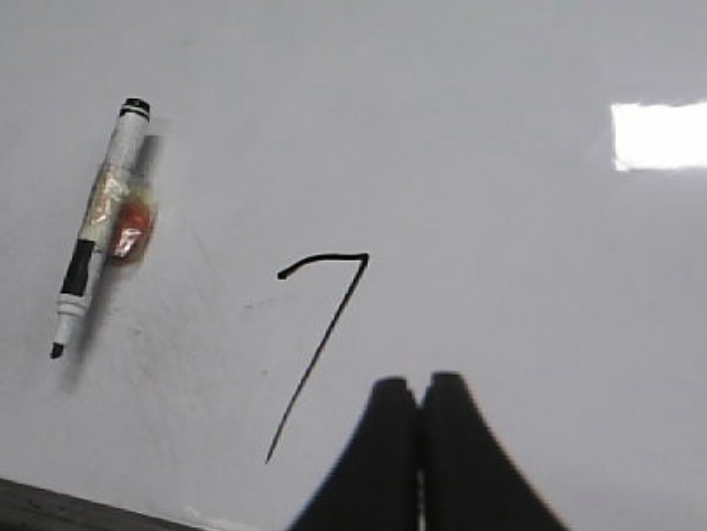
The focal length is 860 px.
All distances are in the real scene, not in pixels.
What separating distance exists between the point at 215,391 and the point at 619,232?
0.193 meters

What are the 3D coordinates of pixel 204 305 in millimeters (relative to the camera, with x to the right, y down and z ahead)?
(-71, 19, 422)

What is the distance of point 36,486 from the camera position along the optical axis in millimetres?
426

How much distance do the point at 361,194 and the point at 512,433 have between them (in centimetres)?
13.4

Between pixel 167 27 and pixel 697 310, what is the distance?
13.12 inches

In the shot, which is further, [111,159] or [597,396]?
[111,159]

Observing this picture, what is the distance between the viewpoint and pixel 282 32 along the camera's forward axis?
462 millimetres

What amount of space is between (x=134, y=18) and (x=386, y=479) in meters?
0.477

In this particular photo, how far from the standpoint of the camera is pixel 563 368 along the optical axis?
0.338 m

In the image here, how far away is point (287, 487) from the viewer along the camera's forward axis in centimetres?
37.2

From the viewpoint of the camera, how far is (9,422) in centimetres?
44.6

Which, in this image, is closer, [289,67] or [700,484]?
[700,484]

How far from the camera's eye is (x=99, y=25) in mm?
523

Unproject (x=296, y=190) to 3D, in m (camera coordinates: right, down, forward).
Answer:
(-0.028, -0.037, 0.423)

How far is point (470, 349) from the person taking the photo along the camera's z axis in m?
0.358

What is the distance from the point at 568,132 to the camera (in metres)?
0.372

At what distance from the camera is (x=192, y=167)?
45.6cm

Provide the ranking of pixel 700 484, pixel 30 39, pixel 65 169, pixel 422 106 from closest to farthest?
1. pixel 700 484
2. pixel 422 106
3. pixel 65 169
4. pixel 30 39

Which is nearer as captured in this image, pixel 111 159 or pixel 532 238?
pixel 532 238

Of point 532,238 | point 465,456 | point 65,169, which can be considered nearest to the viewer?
point 465,456

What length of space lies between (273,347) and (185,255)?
74mm

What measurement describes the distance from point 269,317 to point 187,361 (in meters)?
0.045

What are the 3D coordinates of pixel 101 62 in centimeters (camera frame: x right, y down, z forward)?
(-14.7, -11.9, 51.1)
